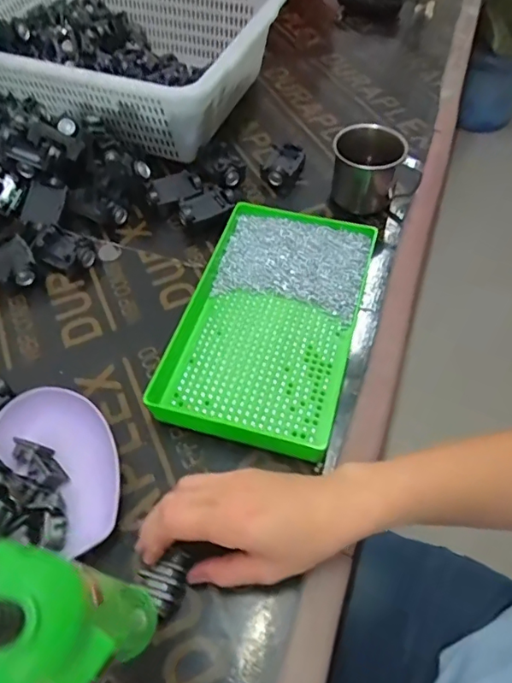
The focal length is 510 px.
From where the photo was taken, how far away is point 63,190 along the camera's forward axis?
55.1 cm

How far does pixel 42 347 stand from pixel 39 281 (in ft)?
0.27

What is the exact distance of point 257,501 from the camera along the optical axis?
0.33 meters

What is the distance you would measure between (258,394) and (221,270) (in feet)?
0.45

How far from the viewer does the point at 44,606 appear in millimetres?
127

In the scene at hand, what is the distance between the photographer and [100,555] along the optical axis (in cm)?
37.7

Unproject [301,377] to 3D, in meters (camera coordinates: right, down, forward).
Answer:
(0.039, 0.031, 0.439)

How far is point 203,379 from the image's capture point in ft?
1.45

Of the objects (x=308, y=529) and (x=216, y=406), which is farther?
(x=216, y=406)

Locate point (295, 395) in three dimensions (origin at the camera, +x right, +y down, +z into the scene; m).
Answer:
(0.033, 0.045, 0.430)

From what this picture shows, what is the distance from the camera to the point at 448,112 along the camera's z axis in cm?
63.0

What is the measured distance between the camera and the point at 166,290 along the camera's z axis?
1.695ft

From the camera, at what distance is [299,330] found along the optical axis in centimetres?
46.8

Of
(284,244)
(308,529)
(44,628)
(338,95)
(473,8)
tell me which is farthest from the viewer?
(473,8)

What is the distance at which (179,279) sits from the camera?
1.715 feet

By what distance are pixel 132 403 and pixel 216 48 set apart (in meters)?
0.58

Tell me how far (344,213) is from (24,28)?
0.49m

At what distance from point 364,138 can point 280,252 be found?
16.9 cm

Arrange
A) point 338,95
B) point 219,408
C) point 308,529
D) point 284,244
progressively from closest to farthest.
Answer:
point 308,529
point 219,408
point 284,244
point 338,95

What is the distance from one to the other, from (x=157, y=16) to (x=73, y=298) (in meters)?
0.50

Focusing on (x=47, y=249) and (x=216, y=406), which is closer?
(x=216, y=406)

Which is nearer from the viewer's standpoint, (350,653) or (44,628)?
(44,628)

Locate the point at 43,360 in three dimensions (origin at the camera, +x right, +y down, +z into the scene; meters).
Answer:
(-0.194, 0.017, 0.470)
